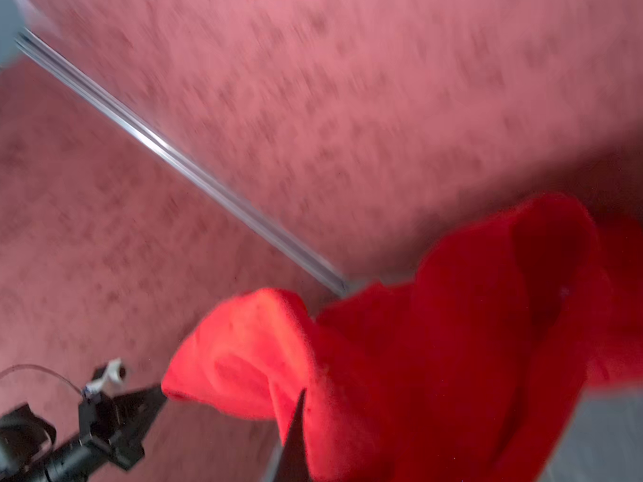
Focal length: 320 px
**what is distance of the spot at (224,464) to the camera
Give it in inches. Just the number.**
29.4

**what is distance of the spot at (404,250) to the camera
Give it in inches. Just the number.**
26.7

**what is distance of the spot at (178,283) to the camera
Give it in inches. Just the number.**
30.4

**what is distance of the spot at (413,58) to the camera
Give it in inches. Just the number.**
13.2

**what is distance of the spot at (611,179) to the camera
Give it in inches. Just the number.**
13.8

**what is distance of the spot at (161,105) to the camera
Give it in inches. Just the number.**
25.9

